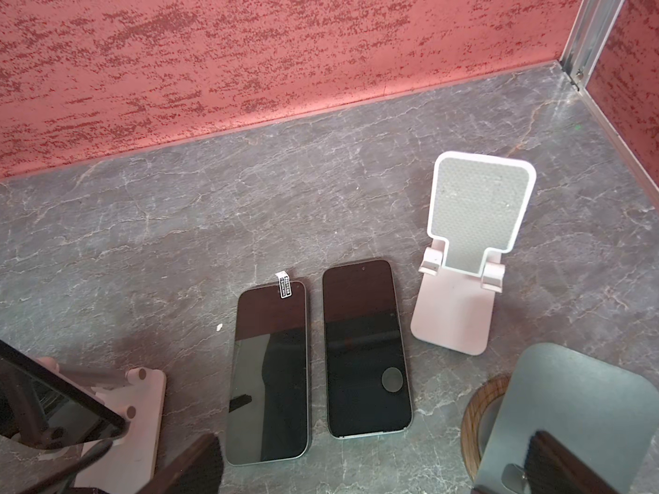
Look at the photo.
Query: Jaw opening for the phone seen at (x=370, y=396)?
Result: 6.8cm.
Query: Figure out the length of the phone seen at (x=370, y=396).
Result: 14.5cm.
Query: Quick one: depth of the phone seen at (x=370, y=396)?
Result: 26.1cm.
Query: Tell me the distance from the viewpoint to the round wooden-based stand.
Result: 24.7cm.
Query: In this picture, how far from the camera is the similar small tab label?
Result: 31.8cm.
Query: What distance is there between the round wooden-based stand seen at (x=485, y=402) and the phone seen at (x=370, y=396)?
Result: 9.1cm.
